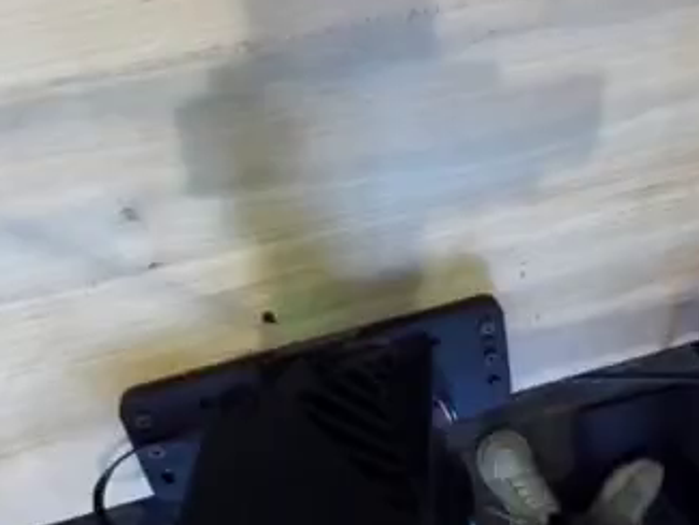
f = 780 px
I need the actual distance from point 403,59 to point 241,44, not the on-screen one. ~7.0cm
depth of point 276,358 ~40.6cm
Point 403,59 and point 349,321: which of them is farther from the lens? point 349,321
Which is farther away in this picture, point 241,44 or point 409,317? point 409,317
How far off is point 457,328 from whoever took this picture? ~40.6cm
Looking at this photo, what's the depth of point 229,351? ~40.3cm
